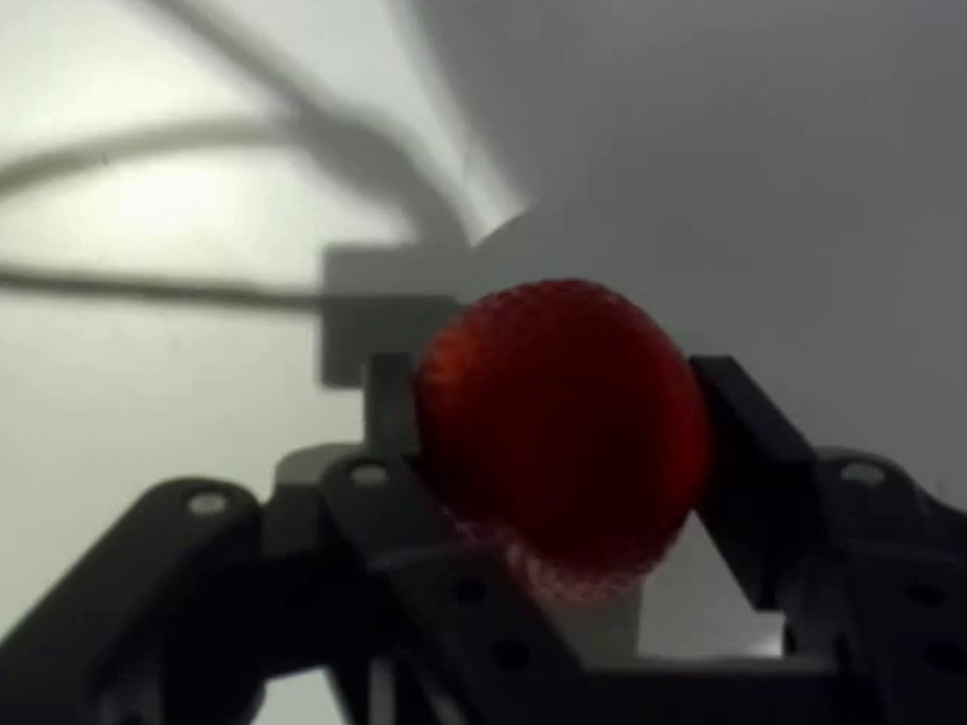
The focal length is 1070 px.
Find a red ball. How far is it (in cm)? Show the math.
Location: (565, 432)
Endpoints: (448, 324), (677, 530)
Apparent size = √((677 - 448)² + (530 - 324)²) = 308 px
True size ≈ 4.3 cm
Depth = focal length · true size / apparent size = 1070 · 4.3 / 308 = 14.9 cm
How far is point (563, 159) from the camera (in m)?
0.202
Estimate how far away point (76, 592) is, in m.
0.103
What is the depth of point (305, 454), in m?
0.212
